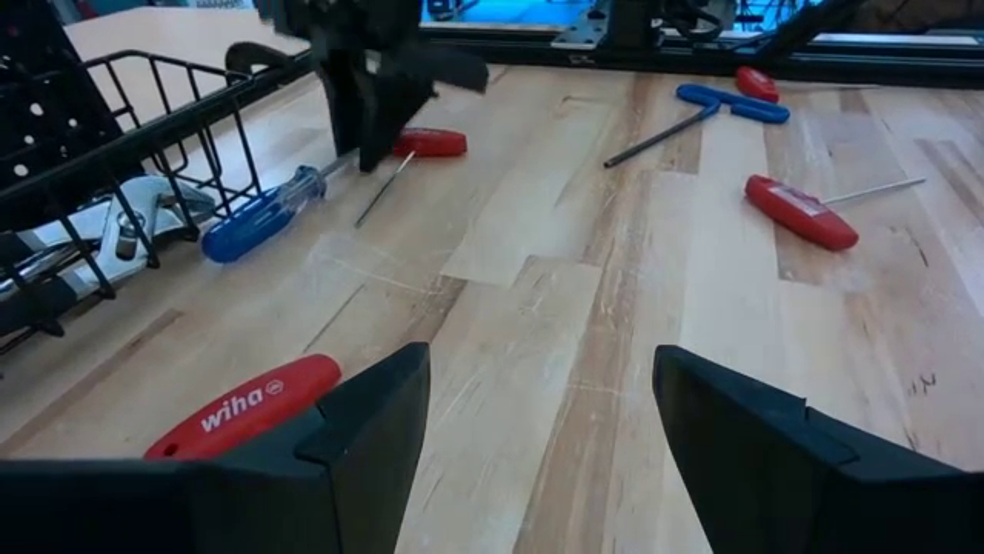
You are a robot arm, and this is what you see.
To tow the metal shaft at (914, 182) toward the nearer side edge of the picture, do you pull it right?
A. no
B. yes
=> B.
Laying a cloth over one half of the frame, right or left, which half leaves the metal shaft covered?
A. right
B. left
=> A.
